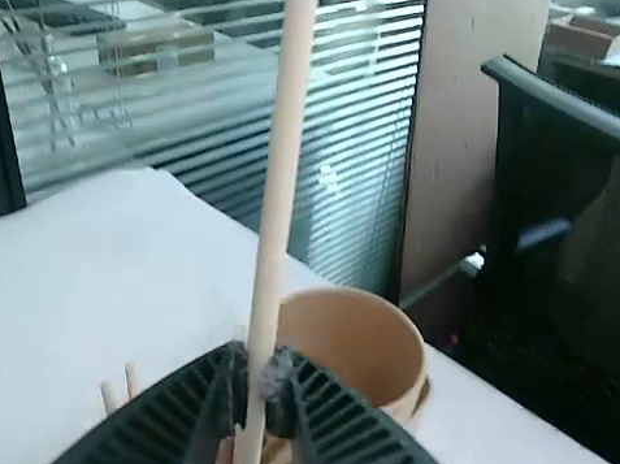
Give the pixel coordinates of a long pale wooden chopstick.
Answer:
(287,146)

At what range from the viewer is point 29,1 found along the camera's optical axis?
624mm

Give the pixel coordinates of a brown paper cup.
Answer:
[352, 342]

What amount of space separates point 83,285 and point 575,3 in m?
1.41

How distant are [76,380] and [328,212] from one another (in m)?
0.72

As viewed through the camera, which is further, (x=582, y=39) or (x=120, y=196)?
(x=582, y=39)

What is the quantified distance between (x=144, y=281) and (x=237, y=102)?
0.40m

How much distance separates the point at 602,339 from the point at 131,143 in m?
0.64

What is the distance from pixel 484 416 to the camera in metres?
0.53

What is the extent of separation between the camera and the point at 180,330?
0.55 meters

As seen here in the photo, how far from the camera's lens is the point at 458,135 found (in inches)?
43.29

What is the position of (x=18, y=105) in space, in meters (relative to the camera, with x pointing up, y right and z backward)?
(0.143, -0.328, -0.649)

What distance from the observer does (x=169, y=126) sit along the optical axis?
826 mm

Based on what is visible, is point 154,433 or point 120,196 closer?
point 154,433

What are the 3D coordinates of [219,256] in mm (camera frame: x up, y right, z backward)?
(-27, -101, -648)

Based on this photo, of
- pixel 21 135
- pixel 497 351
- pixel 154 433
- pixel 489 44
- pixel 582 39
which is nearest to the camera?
pixel 154 433

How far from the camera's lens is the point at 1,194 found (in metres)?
0.61

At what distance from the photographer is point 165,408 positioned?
107mm

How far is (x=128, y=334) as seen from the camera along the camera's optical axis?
53.7 cm
